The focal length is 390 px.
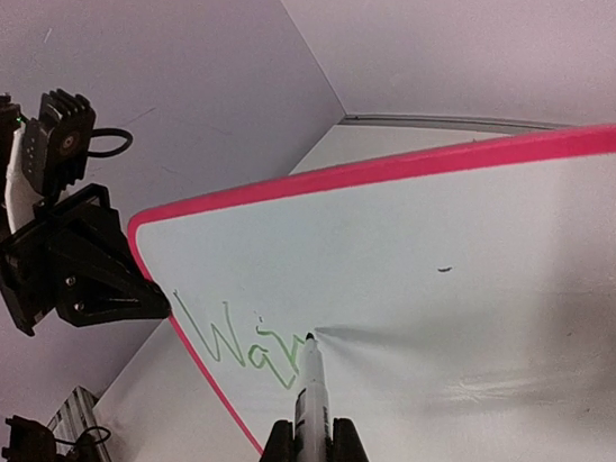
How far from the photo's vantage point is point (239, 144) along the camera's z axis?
67.6cm

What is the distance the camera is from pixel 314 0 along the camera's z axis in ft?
2.003

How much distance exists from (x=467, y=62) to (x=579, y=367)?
53.5 cm

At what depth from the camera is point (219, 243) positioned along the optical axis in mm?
160

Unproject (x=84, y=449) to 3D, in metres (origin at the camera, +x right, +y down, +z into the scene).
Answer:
(-0.337, 0.324, 0.450)

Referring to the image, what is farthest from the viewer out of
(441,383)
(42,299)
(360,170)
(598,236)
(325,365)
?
(42,299)

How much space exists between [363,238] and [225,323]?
3.84 inches

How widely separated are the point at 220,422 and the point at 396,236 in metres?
0.391

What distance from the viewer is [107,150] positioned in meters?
0.527

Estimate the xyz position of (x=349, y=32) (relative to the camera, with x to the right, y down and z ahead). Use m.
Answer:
(0.072, -0.355, 0.627)

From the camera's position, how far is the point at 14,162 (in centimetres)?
17.0

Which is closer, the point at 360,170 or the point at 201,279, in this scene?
the point at 360,170

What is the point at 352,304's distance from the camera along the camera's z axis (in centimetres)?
14.0

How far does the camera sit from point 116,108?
523 millimetres

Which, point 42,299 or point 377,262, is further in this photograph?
point 42,299

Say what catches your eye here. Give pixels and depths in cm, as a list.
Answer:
- white marker (310,417): 9.5 cm

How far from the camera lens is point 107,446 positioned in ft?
1.535
